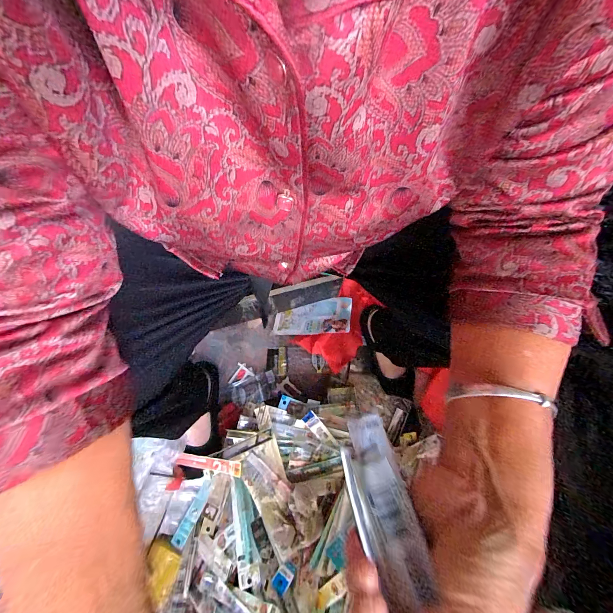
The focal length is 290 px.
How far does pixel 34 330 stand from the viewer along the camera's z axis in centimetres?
16.0

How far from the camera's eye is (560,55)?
0.370 feet

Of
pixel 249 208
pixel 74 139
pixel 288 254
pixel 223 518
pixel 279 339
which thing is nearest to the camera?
pixel 74 139

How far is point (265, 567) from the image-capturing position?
18.55 inches

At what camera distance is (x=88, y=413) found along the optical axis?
6.54 inches

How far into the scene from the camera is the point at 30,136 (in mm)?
125

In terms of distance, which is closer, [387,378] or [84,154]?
[84,154]

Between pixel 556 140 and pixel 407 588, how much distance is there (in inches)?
10.02

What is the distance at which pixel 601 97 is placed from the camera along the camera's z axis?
14.4 centimetres

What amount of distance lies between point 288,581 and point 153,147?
61.3 centimetres

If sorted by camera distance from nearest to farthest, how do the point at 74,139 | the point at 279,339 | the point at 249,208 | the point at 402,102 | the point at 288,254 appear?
the point at 74,139, the point at 402,102, the point at 249,208, the point at 288,254, the point at 279,339

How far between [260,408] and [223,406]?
0.135 metres

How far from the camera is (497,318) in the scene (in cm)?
19.6

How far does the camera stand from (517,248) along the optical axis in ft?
0.651

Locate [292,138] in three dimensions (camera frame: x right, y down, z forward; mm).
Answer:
(-7, -79, 135)

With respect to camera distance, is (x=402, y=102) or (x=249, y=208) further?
(x=249, y=208)

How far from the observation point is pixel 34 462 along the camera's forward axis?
0.143m

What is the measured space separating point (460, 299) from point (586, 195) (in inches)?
3.75

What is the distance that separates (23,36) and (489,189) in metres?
0.243

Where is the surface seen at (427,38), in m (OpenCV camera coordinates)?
(0.053, -0.117, 0.125)

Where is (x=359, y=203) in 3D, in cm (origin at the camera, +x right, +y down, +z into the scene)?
(3.7, -7.2, 19.9)

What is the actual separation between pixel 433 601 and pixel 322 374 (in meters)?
0.510

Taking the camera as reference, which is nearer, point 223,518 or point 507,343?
point 507,343
